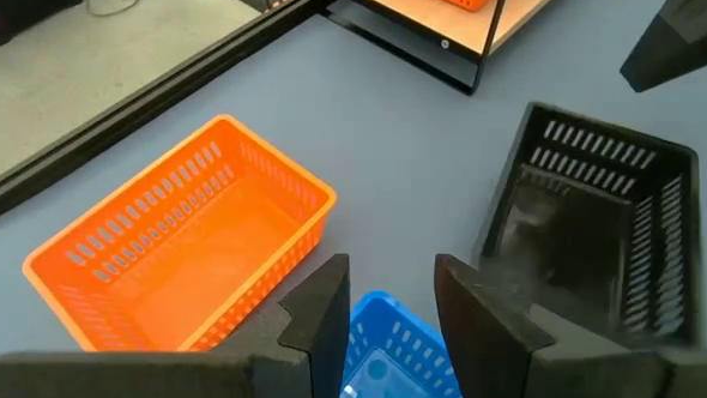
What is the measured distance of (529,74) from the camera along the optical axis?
37.6cm

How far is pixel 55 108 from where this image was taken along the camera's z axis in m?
1.613

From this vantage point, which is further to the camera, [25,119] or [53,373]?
[25,119]

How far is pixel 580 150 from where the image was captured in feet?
0.945

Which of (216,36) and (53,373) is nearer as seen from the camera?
(53,373)

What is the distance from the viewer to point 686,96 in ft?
1.164

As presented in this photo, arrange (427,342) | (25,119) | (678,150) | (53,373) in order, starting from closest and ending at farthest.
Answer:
(53,373) < (427,342) < (678,150) < (25,119)

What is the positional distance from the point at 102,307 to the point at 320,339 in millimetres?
238

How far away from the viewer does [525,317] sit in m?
0.068

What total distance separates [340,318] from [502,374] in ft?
0.111

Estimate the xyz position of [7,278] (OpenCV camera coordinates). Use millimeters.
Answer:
(-253, 58, 282)

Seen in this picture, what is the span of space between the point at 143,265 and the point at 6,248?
115mm

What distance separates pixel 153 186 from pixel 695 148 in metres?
0.430

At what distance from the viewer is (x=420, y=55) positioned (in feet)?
1.287

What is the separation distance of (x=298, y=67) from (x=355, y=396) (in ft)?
0.991

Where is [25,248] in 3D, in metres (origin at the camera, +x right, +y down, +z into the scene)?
(-0.250, 0.038, 0.294)

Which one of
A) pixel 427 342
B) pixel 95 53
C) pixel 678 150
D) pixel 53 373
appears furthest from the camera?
pixel 95 53

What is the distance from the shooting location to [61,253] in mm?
232

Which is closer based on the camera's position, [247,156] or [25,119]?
[247,156]

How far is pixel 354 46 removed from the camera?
40.6 cm

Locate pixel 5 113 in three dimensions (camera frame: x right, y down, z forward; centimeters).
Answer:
(-143.7, -35.4, 160.6)

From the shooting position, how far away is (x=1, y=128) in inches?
61.57

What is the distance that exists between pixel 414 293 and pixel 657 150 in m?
0.192
